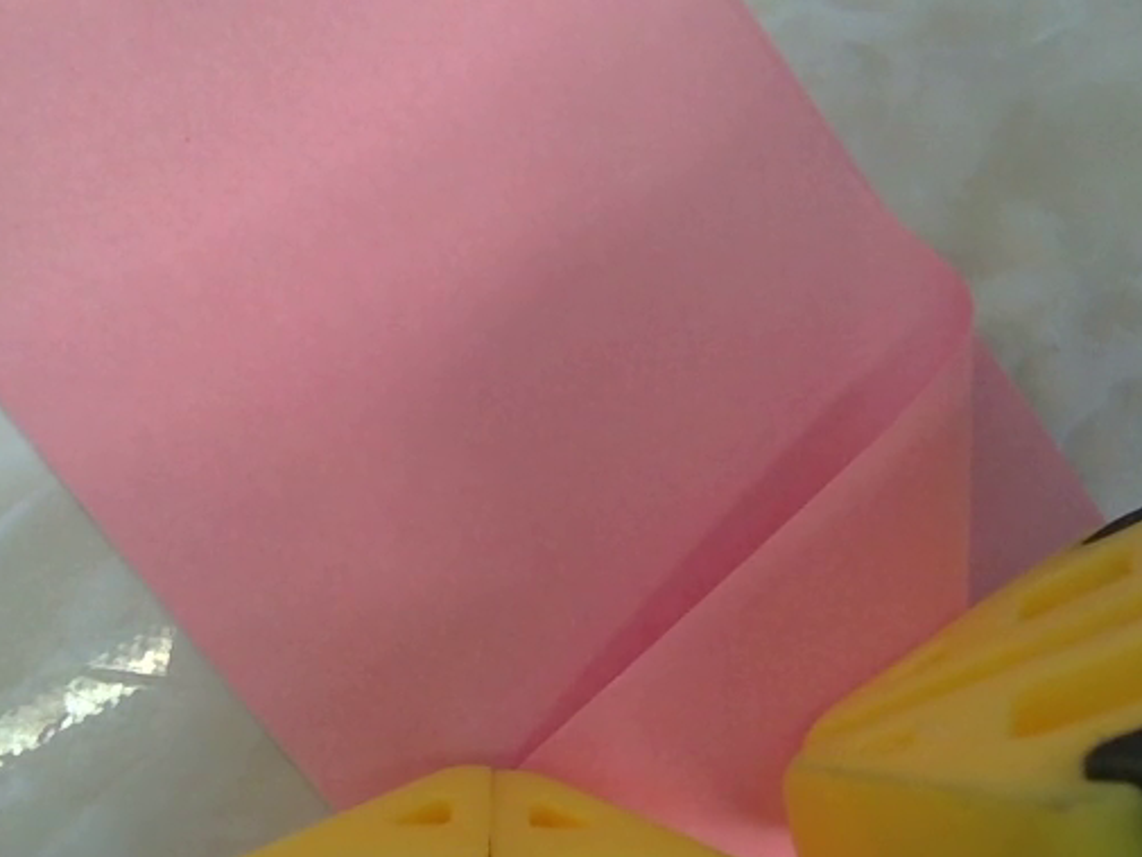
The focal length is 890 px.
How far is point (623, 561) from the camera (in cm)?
10.0
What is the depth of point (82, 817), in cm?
8.8
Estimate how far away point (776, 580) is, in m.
0.104
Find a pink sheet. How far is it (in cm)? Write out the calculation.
Pixel: (446, 301)
Opposite edges: (139, 571), (775, 55)
Apparent size = √((775 − 139)² + (571 − 55)²) = 819 px
Real size ≈ 9.5 cm
Distance from the camera = focal length × real size ÷ apparent size = 890 × 9.5 ÷ 819 = 10.3 cm
